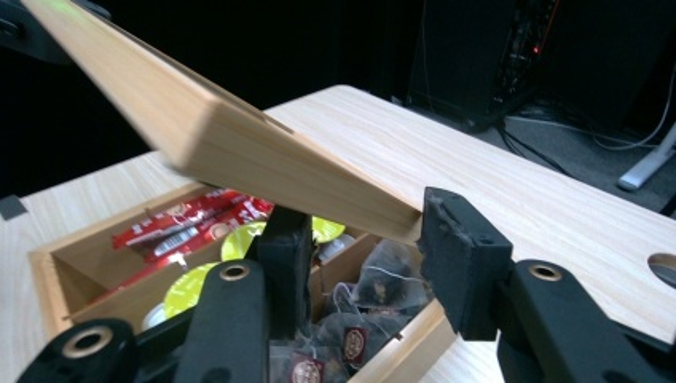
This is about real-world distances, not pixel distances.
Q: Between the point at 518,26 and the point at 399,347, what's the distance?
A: Looks like 1747 millimetres.
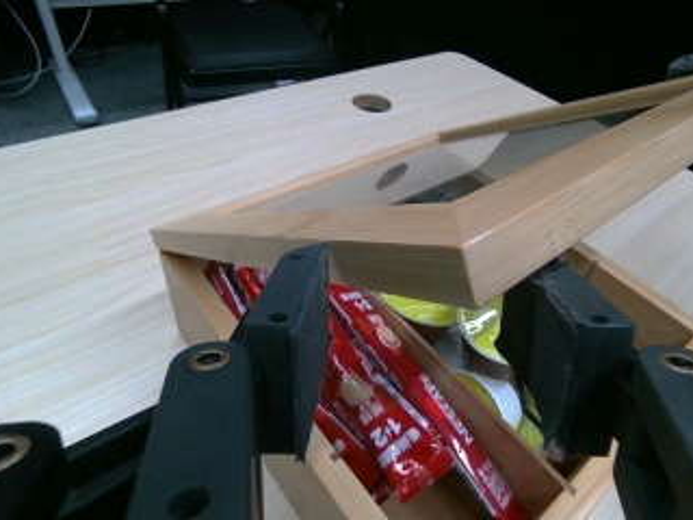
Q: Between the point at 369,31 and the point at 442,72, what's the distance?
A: Looks like 1229 millimetres.
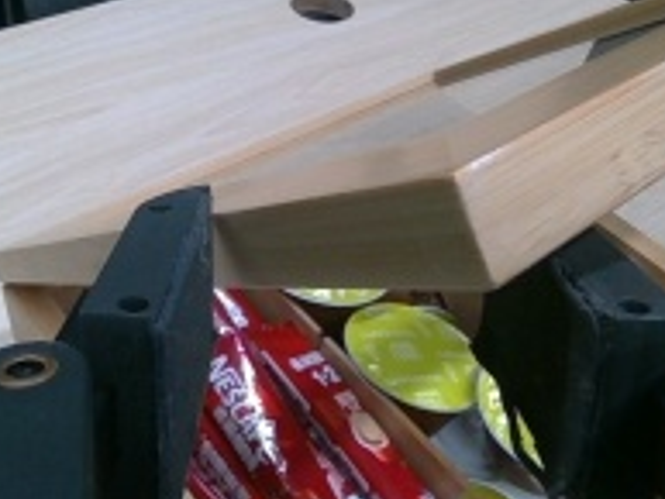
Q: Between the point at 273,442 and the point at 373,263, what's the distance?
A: Looks like 147 millimetres.
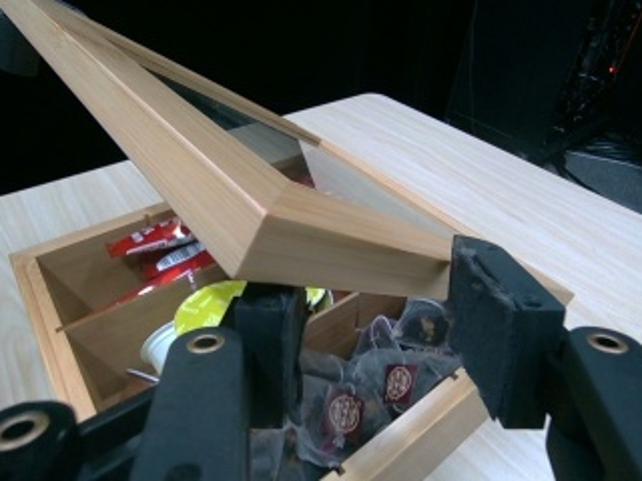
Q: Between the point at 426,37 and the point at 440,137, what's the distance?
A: Looks like 1109 millimetres.
